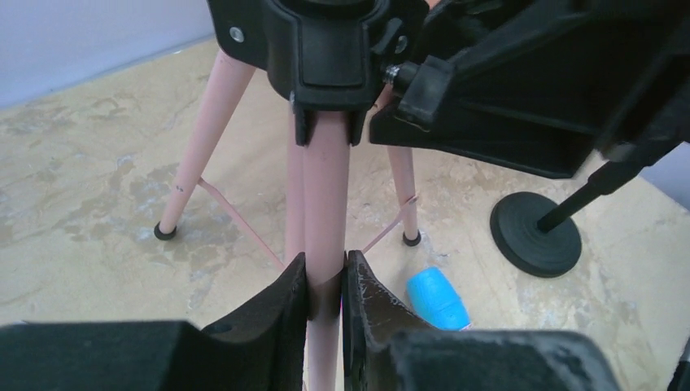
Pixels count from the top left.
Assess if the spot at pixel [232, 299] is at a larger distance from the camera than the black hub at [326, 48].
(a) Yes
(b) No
a
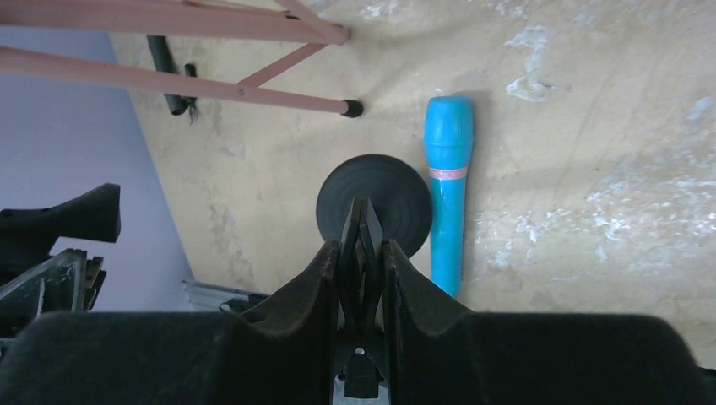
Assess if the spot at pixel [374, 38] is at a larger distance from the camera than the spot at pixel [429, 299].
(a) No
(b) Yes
b
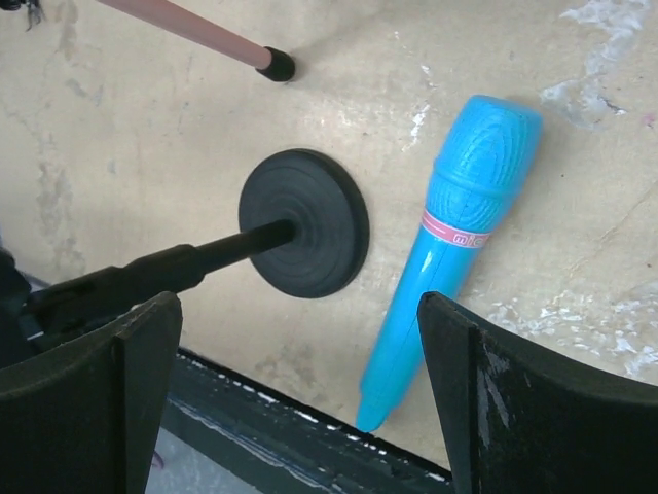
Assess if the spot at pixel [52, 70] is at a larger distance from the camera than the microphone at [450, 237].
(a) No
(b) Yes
b
